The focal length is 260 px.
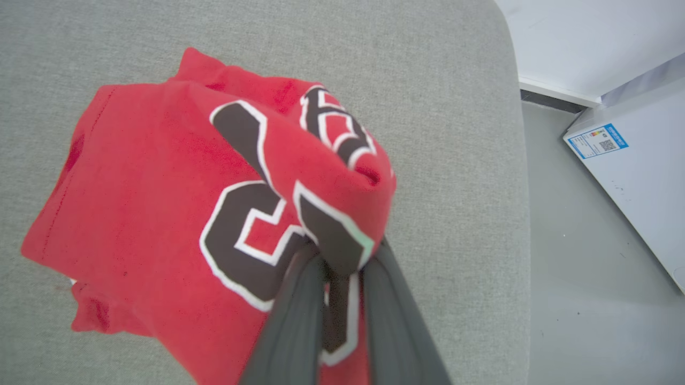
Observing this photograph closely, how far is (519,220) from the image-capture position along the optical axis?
0.234 m

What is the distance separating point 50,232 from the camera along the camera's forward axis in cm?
15.3

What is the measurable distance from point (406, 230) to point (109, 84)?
0.810ft

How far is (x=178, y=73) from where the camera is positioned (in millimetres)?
187

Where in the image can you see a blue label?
(599, 141)

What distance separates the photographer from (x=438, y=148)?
0.751ft

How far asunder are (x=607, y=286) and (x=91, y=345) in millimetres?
1101

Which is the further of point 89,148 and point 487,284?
point 487,284

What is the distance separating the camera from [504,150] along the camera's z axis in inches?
9.71

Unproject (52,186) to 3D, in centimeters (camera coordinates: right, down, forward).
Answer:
(-19.3, -0.2, 16.6)

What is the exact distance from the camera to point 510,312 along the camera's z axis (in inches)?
8.36

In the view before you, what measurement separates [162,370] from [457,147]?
0.279 metres

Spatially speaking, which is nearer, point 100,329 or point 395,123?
point 100,329

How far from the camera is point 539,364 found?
2.120 feet

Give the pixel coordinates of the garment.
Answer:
(161, 187)

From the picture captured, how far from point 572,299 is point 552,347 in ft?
0.475

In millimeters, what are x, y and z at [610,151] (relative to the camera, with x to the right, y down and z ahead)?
(715, -102, 664)

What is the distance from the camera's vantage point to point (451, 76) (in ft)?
0.826

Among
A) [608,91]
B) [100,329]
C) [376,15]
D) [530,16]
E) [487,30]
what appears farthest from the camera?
[608,91]
